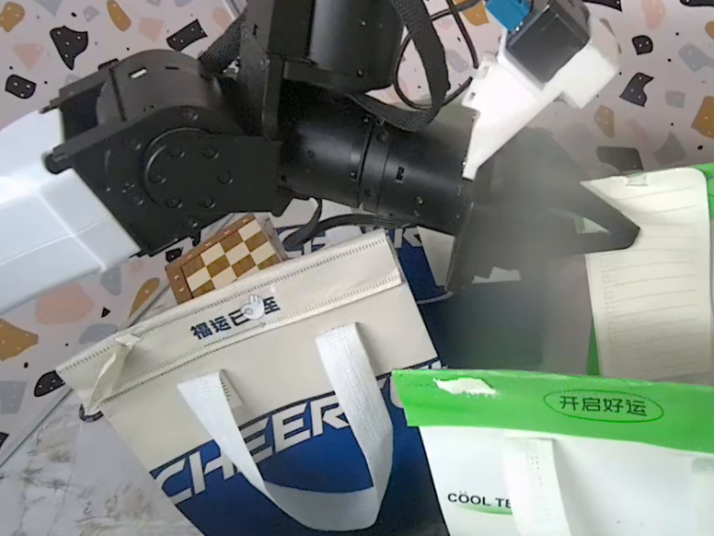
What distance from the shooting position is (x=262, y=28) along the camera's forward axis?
0.961 ft

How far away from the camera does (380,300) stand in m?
0.372

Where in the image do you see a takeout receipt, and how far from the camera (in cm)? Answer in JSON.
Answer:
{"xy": [649, 281], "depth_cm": 34.5}

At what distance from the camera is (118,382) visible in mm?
401

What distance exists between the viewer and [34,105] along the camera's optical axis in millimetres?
801

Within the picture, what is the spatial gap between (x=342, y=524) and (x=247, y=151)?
0.251 metres

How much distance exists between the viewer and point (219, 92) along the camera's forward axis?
1.031 feet

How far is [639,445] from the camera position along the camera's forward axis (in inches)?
9.58

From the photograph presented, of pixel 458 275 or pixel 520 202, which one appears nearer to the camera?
pixel 520 202

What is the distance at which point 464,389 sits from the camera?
0.274 m

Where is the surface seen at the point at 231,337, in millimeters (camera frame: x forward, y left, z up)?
(390, 67, -37)

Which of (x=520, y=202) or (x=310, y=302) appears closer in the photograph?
(x=520, y=202)

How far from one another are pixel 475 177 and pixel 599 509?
162mm

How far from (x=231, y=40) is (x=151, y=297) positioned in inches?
25.98

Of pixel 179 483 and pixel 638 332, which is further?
pixel 179 483

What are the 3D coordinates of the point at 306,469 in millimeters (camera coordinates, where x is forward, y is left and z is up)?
(438, 28, -126)

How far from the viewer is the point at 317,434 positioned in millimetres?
426

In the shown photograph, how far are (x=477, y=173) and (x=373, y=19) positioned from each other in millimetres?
85
